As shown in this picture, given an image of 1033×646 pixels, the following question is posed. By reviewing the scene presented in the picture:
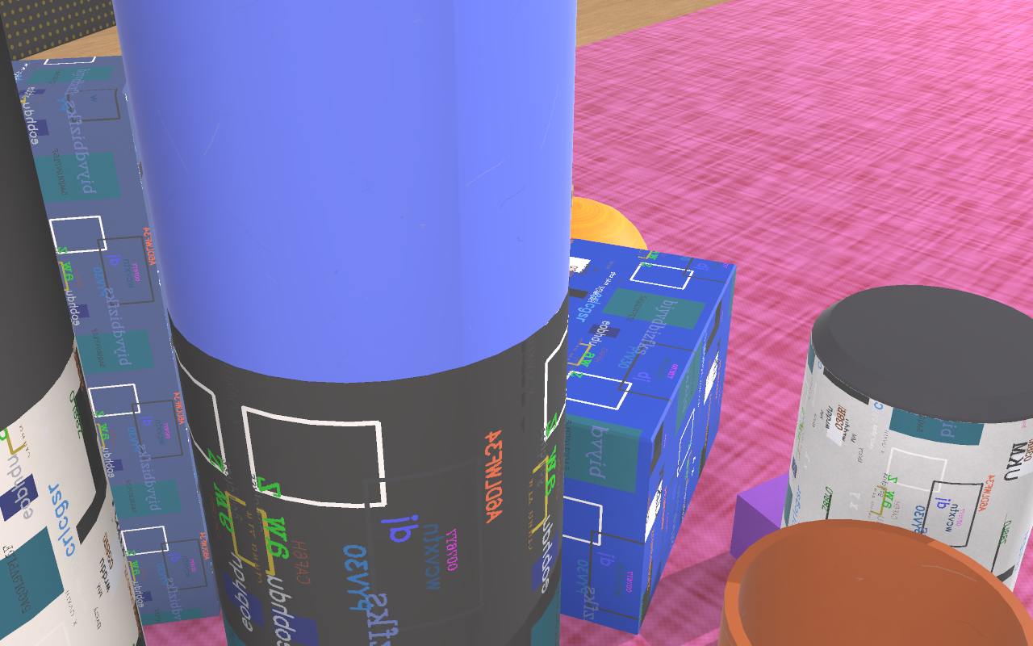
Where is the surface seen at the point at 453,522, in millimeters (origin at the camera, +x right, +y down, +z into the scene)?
(-13, 42, 225)

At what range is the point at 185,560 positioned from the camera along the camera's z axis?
0.35 metres

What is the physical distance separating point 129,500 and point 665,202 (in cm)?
41.8

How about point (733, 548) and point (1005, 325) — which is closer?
point (1005, 325)

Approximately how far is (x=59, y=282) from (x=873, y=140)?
2.183 feet

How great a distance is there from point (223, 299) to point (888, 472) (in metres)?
0.17

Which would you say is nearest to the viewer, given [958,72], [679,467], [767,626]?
[767,626]

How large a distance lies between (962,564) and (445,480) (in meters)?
0.12

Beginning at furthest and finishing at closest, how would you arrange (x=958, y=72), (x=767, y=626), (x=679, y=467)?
(x=958, y=72)
(x=679, y=467)
(x=767, y=626)

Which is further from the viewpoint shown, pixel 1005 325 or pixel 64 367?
pixel 1005 325

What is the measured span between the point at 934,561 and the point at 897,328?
0.207ft

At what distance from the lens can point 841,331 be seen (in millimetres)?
286

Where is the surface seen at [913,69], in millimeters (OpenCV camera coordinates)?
(338, -216, 919)

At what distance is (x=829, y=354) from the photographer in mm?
280

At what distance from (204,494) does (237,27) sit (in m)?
0.11

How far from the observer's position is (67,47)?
434.8cm

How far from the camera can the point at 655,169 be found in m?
0.72

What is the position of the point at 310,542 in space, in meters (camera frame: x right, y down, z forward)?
(-0.043, 0.045, 0.224)

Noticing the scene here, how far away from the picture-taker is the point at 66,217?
28.7 cm

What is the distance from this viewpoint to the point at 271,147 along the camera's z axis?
181 millimetres

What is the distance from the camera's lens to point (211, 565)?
13.87 inches

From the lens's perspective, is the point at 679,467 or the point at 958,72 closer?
the point at 679,467

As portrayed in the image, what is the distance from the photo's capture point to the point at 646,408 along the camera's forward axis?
33.1 centimetres
